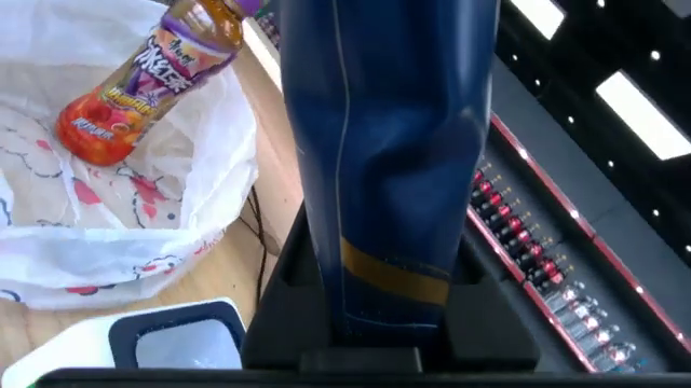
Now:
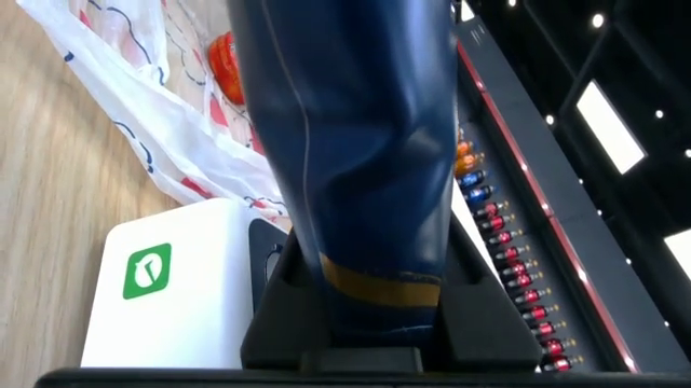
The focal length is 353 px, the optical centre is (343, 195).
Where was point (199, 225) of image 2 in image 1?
[69, 349]
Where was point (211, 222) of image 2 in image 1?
[77, 344]
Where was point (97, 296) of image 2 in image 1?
out of view
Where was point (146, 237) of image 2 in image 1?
[32, 371]
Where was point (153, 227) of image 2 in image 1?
[35, 362]
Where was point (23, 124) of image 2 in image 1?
out of view
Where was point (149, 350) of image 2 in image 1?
out of view
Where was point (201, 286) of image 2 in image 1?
out of view
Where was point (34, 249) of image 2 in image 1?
out of view
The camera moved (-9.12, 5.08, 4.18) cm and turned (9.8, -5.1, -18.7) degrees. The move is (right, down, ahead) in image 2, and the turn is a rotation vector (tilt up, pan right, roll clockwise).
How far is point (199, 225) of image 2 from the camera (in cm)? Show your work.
Same point in image 1: (69, 349)
Lens distortion: small
With the camera's turn undone = (69, 349) rotated by (-9.8, 5.1, 18.7) degrees = (56, 317)
Parallax in x = 56 − 199 = -143 px
Pixels from centre = 56 − 343 = -287 px
Depth = (focal length × move right − pixels from centre × move ahead) ÷ parallax = (353 × (-9.12) − (-287) × 4.18) ÷ (-143) = (-3219.36 − (-1199.66)) ÷ (-143) = -2019.7 ÷ (-143) = 14.1 cm
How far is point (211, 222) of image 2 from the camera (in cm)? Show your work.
Same point in image 1: (77, 344)
Lens distortion: small
With the camera's turn undone = (77, 344) rotated by (-9.8, 5.1, 18.7) degrees = (65, 315)
Parallax in x = 65 − 211 = -146 px
Pixels from centre = 65 − 343 = -278 px
Depth = (focal length × move right − pixels from centre × move ahead) ÷ parallax = (353 × (-9.12) − (-278) × 4.18) ÷ (-146) = (-3219.36 − (-1162.04)) ÷ (-146) = -2057.32 ÷ (-146) = 14.1 cm
